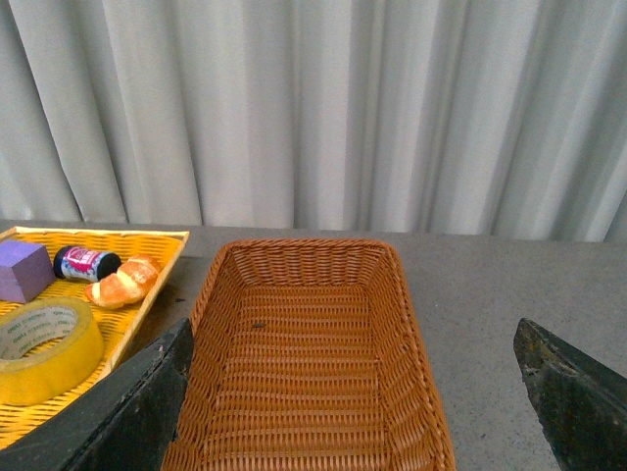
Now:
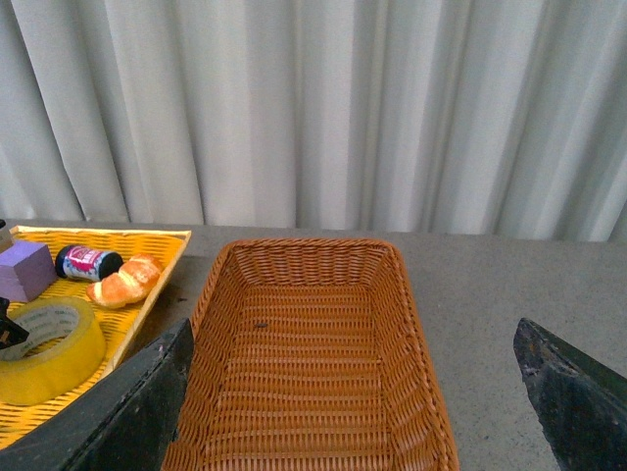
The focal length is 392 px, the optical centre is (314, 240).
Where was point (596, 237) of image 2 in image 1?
[592, 237]
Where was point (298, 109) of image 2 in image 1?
[295, 110]
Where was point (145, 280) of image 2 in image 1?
[143, 280]
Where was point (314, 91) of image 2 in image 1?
[312, 92]
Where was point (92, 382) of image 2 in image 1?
[91, 382]
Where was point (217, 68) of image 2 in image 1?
[214, 69]
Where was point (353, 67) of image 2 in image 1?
[350, 68]
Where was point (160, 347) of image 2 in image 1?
on the gripper
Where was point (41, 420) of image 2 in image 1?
[40, 420]
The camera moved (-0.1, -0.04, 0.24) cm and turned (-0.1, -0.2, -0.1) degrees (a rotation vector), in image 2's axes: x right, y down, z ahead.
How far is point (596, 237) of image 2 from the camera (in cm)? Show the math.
Same point in image 1: (592, 237)
Lens distortion: small
Without the rotation = (592, 237) rotated by (0.1, 0.2, 0.1) degrees = (594, 237)
Parallax in x = 594 - 596 = -2 px, too small to triangulate
Estimated depth ≈ 69.4 cm
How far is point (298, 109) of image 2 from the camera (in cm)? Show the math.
Same point in image 1: (295, 110)
Lens distortion: small
Without the rotation = (295, 110) rotated by (0.1, 0.2, 0.1) degrees = (297, 109)
Parallax in x = 297 - 298 = -1 px, too small to triangulate
Estimated depth ≈ 64.5 cm
